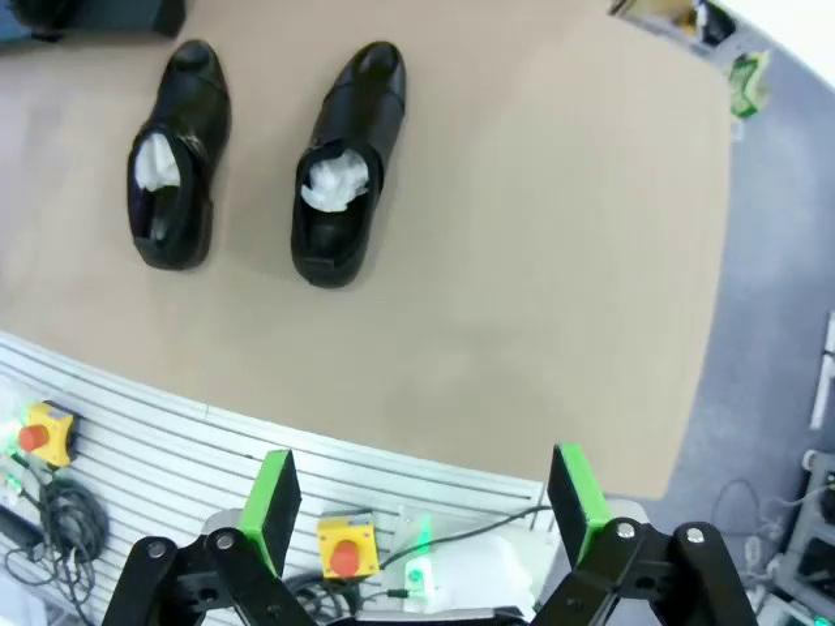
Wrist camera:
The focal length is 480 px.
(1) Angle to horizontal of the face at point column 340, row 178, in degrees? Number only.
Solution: 25
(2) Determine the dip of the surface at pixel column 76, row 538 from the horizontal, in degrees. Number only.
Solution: 16
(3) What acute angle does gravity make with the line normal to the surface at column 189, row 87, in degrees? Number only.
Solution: 29
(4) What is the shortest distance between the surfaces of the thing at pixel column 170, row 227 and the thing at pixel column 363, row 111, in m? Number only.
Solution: 0.093
